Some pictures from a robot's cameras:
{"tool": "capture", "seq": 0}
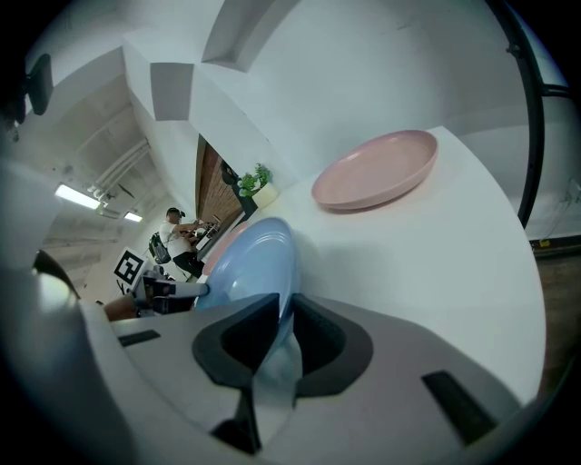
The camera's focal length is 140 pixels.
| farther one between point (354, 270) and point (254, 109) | Point (254, 109). |
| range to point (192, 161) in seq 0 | 45.5 inches. |
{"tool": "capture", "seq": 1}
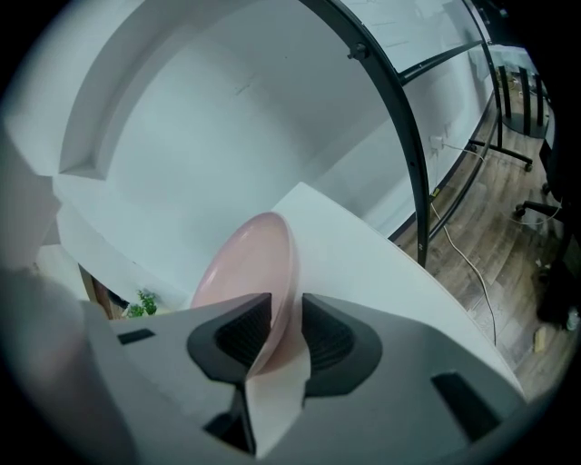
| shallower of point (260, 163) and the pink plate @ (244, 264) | The pink plate @ (244, 264). |
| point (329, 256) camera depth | 5.1 inches. |
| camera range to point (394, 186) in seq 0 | 5.5 inches. |
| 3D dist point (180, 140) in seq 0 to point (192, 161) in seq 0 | 9.6 inches. |
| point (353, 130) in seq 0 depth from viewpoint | 14.4 inches. |
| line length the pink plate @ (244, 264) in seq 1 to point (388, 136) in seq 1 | 26.5 inches. |
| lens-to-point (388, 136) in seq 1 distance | 16.8 inches. |
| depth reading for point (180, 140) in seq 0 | 37.8 inches. |
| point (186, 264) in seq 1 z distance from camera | 20.6 inches. |
